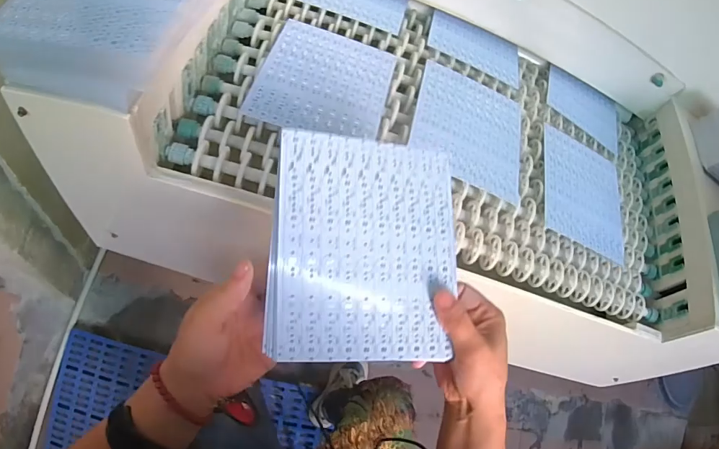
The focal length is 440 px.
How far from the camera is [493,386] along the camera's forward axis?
1.098ft

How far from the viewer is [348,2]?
57.9 cm

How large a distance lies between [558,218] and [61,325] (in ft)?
4.144

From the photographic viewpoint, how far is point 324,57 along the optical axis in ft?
1.687

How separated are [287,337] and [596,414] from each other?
172.1 cm

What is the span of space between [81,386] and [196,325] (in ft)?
3.420

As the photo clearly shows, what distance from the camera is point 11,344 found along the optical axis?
3.278ft

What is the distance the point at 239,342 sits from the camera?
1.063 ft

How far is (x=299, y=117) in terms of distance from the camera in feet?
1.533

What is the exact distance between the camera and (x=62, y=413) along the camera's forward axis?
37.62 inches

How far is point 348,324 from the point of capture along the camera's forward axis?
31.6 centimetres

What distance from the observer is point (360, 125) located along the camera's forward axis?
1.590 ft

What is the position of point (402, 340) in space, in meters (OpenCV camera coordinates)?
(0.034, 0.088, 0.330)

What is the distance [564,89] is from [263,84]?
0.481 m

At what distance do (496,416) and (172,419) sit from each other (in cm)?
26.9

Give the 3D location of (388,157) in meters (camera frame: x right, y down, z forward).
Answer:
(0.024, -0.055, 0.364)

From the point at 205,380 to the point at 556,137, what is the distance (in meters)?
0.544

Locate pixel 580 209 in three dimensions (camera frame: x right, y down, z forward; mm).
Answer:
(297, -25, 544)
